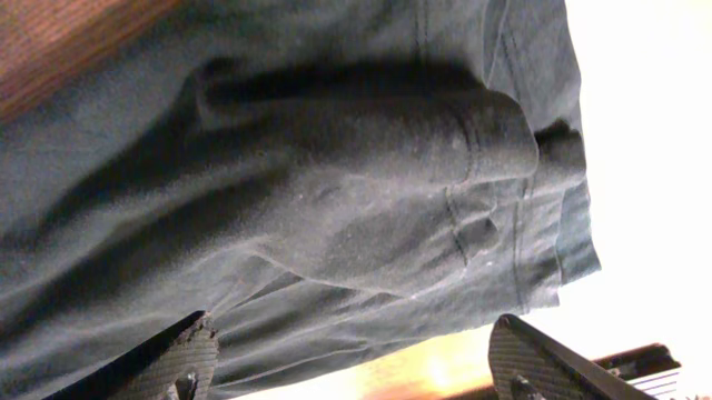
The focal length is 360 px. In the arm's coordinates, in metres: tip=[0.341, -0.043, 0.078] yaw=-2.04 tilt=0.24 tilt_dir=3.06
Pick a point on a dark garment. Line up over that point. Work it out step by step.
Dark garment: at (290, 177)
Going straight down, the gripper lands at: (339, 197)
Gap right in the image ≈ -0.017 m
Gap up in the image ≈ 0.012 m
Image right, in the arm's axes = (cos(yaw), sin(yaw)) = (cos(-2.04), sin(-2.04)) = (-0.452, -0.892)
Image up, in the arm's axes = (-sin(yaw), cos(yaw)) = (0.892, -0.452)
Move = gap right × image right + gap up × image up = -0.017 × (-0.452, -0.892) + 0.012 × (0.892, -0.452) = (0.018, 0.010) m
Goal = tip + move = (0.341, -0.043) + (0.018, 0.010) = (0.359, -0.033) m
Distance to move = √(0.018² + 0.010²) = 0.021 m
Lined up to begin with (within 0.02 m)? 0.021 ≥ 0.02, so no
